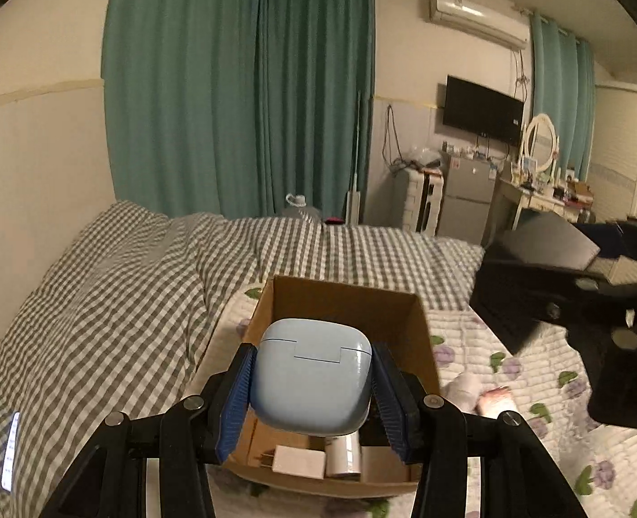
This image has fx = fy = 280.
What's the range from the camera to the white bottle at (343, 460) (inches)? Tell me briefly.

I'd say 8.7 inches.

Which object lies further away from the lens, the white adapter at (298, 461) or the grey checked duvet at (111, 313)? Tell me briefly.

The grey checked duvet is the more distant one.

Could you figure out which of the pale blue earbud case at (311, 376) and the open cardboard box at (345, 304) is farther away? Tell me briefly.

The open cardboard box.

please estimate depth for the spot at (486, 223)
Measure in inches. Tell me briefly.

Depth: 80.1 inches.

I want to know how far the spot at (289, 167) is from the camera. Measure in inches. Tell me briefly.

That's 88.7 inches.

